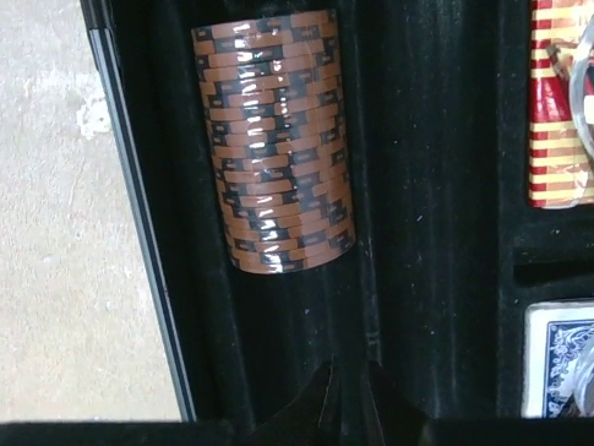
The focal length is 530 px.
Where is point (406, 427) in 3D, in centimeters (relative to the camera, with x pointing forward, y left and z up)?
(8.6, -1.8, -3.4)

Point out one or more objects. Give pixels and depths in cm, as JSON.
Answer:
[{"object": "blue card deck", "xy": [554, 353], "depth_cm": 17.0}, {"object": "red card deck", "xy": [551, 119], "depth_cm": 14.7}]

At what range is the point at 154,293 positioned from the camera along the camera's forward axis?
156mm

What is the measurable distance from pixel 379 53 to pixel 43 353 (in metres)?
0.180

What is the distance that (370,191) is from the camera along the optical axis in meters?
0.169

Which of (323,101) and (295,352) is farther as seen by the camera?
(295,352)

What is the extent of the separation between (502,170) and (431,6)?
0.175 ft

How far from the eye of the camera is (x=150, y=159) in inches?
5.82

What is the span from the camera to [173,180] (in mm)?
156

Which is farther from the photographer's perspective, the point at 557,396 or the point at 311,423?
the point at 557,396

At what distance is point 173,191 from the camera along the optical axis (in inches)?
6.18

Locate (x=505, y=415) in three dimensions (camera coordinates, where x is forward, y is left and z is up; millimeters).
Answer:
(182, -75, -70)

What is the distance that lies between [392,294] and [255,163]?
7.3cm

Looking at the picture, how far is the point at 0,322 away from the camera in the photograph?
0.227 meters

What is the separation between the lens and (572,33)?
0.451 feet

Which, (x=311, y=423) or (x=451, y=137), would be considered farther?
(x=451, y=137)

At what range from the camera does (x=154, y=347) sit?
223 millimetres

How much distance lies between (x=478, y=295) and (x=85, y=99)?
0.496 ft
